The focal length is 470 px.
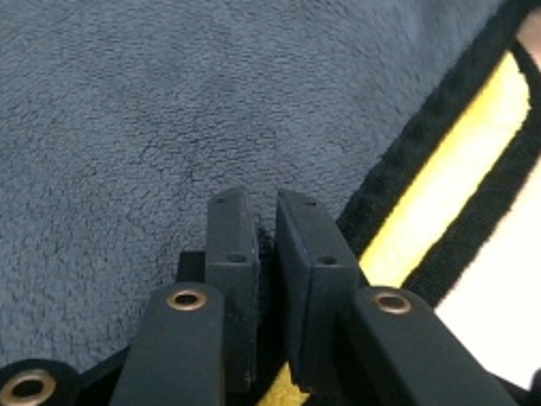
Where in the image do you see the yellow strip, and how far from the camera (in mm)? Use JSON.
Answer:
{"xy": [445, 182], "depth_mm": 133}

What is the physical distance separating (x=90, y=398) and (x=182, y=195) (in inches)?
2.07

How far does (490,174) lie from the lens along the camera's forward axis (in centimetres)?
13.8

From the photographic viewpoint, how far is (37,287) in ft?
0.298

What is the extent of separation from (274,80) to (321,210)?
0.052 m

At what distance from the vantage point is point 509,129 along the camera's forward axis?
0.479 ft

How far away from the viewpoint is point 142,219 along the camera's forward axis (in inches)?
3.91

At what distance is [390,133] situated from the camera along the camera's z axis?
0.121m

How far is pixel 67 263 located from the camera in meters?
0.094

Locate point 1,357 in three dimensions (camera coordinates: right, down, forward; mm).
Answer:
(-52, 30, 84)

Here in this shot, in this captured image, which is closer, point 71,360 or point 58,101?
point 71,360

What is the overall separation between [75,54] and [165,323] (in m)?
0.097

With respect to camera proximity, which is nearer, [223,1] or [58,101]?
[58,101]

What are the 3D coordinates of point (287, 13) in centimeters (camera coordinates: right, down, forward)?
(0.5, -5.8, 14.5)

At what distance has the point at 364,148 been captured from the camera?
117 mm

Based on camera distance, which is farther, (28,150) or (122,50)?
(122,50)

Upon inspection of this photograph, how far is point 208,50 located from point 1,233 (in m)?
0.076

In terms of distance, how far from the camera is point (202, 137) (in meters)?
0.114
